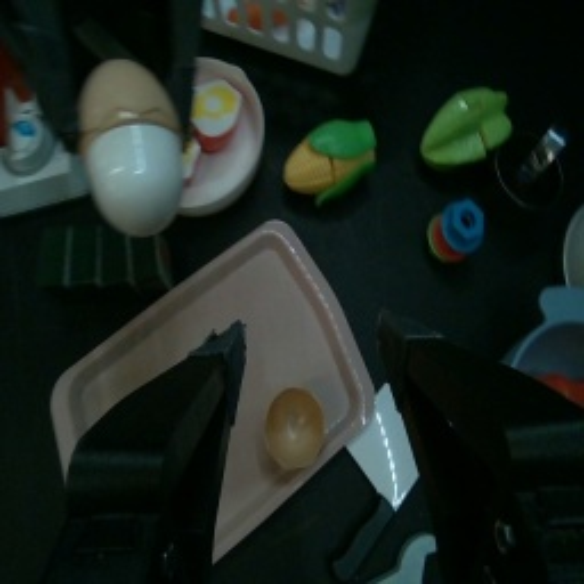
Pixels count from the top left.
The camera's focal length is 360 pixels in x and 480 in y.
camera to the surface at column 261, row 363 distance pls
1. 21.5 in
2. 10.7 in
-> 2. 10.7 in
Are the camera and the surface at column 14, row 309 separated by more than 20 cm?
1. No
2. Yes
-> 2. Yes
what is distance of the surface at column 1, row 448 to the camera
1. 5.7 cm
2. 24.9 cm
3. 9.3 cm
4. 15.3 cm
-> 2. 24.9 cm
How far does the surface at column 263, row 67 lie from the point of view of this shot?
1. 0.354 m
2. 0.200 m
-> 1. 0.354 m
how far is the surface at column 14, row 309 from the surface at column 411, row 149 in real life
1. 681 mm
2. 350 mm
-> 2. 350 mm
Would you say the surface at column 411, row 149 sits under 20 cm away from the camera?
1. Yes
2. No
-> 2. No
